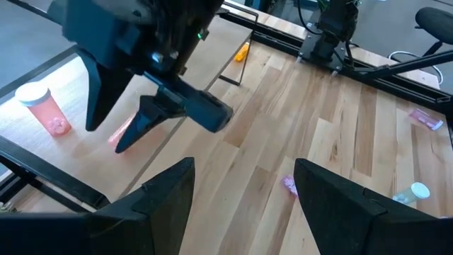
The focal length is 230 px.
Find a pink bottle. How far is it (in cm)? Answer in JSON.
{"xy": [33, 95], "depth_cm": 22.0}
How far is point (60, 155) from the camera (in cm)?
25.2
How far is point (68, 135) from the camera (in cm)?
26.8
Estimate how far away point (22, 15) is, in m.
1.971
